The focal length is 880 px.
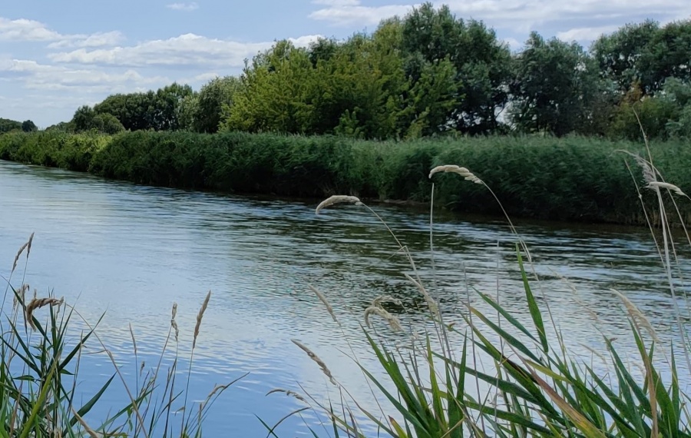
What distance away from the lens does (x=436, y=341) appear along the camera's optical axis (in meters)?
6.14

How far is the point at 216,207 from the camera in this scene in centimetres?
1972

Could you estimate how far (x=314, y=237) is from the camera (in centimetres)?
1422

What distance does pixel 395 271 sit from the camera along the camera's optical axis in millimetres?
10812

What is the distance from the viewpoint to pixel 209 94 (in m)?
57.8

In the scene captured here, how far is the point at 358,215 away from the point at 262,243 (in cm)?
633

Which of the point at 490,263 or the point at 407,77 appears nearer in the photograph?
the point at 490,263

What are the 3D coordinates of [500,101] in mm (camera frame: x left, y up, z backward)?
(-8294, 6287, -46750)

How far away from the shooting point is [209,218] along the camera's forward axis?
16.9 meters

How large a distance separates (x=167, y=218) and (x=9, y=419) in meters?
14.0

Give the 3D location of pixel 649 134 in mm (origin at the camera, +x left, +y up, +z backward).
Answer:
(-11630, 3220, -33562)

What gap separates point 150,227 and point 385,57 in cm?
2342

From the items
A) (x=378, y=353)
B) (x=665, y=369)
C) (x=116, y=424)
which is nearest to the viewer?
(x=378, y=353)

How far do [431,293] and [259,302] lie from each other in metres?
1.73

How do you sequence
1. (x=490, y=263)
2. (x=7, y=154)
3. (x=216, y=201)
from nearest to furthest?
1. (x=490, y=263)
2. (x=216, y=201)
3. (x=7, y=154)

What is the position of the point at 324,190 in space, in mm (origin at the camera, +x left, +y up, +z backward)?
(601, 798, -24953)

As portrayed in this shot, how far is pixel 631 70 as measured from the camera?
2044 inches

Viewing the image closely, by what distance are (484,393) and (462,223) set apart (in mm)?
12205

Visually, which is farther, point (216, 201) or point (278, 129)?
point (278, 129)

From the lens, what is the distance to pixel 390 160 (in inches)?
896

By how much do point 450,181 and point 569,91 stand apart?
2608 centimetres

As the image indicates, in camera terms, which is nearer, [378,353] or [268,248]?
[378,353]

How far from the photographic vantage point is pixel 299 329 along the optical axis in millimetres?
7070
